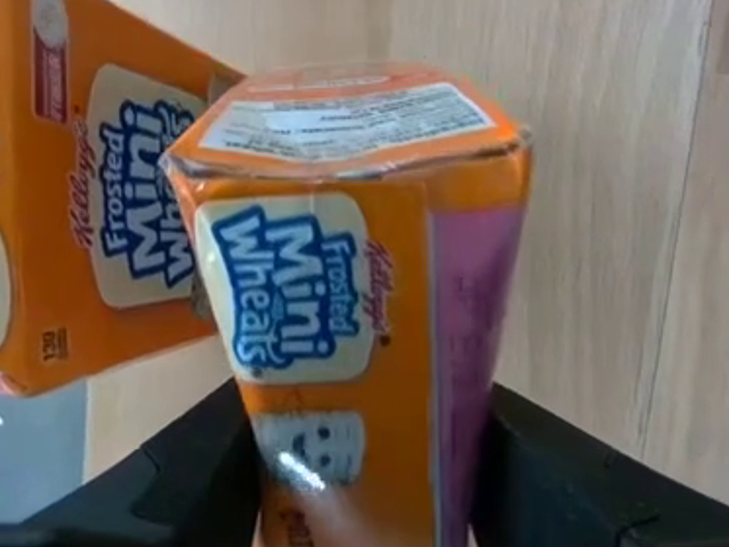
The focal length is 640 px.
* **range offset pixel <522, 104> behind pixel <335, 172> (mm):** 127
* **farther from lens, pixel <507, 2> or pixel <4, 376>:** pixel <507, 2>
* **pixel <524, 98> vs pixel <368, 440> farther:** pixel <524, 98>
